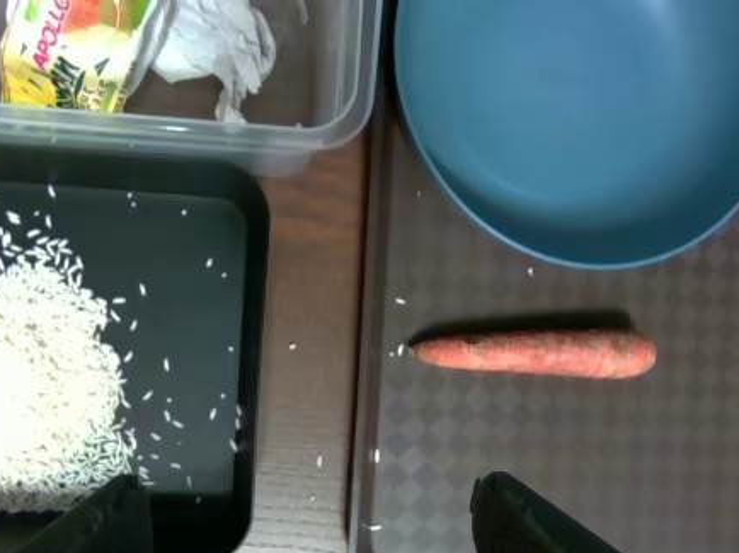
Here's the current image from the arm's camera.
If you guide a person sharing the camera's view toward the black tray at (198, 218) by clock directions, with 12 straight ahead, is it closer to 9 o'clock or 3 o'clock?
9 o'clock
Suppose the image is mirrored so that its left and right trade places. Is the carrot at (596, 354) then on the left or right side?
Left
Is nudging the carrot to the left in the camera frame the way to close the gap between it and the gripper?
Yes
